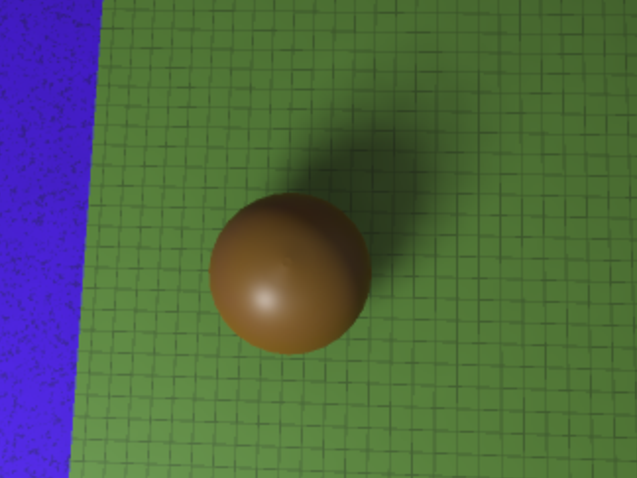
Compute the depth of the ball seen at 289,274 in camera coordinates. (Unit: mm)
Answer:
Roughly 278 mm
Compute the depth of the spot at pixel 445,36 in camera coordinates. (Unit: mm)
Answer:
Roughly 364 mm
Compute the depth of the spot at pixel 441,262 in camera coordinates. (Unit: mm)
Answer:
Roughly 346 mm
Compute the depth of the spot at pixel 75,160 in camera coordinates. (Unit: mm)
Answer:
Roughly 356 mm
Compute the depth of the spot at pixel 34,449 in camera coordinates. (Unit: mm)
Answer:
Roughly 333 mm
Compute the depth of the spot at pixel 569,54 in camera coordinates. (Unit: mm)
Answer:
Roughly 363 mm
